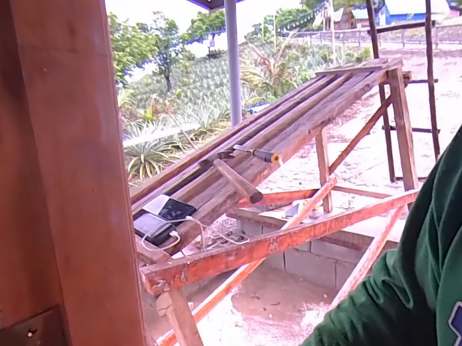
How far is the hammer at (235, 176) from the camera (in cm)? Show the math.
Edge pixels: (203, 159), (261, 199)
Physical size parallel to the image plane ≈ 21.6 cm
Size in pixels = √((261 − 203)² + (199 − 159)²) = 70 px
Focal length ≈ 310 px
Distance = focal length × physical size / size in pixels = 310 × 21.6 / 70 = 95.7 cm
